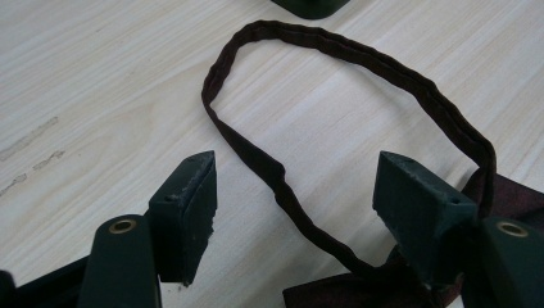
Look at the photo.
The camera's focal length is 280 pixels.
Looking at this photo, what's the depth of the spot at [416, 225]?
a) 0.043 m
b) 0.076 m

b

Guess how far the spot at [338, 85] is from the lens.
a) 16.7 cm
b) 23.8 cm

a

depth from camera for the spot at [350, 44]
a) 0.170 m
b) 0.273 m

a

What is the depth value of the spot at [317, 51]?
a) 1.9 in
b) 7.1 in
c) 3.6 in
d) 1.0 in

b

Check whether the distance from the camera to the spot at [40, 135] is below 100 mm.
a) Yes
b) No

b

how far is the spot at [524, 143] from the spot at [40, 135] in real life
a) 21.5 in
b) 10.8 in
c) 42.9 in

b

